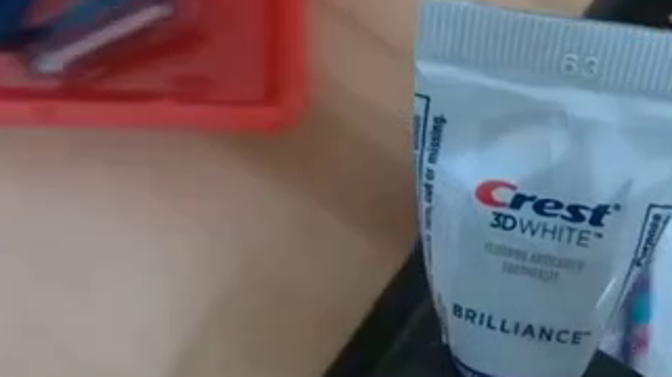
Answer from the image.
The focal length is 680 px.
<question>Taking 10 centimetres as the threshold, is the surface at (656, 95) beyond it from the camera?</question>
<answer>no</answer>
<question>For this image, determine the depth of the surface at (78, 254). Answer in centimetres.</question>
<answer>19.6 centimetres</answer>
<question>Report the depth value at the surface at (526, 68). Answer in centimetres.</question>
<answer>8.3 centimetres</answer>
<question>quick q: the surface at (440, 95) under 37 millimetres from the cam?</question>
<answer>no</answer>
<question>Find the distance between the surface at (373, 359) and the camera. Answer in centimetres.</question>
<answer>14.2 centimetres</answer>
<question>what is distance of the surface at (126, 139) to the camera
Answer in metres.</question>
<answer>0.198 metres</answer>
